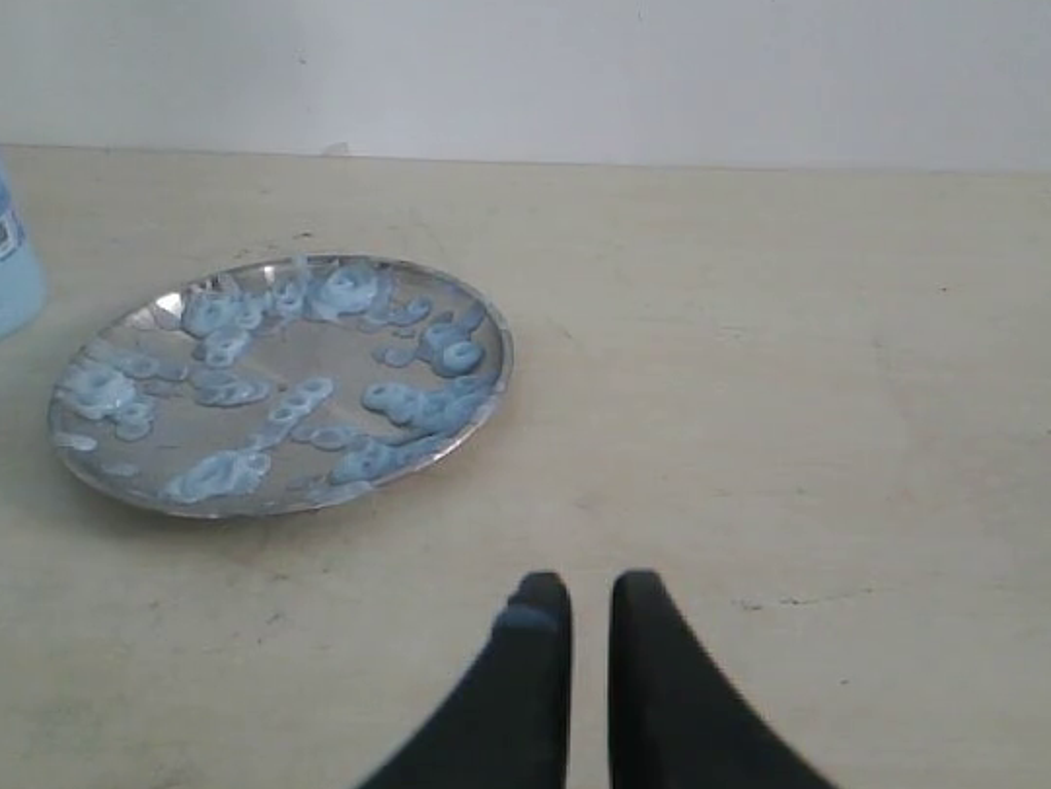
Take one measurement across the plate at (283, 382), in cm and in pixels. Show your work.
Physical span ≈ 19.8 cm
Opposite edges: (46, 415), (512, 357)
Apparent span = sqrt((512 - 46)^2 + (415 - 357)^2) = 470 px
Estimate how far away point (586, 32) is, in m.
0.599
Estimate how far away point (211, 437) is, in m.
0.418
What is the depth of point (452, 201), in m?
0.615
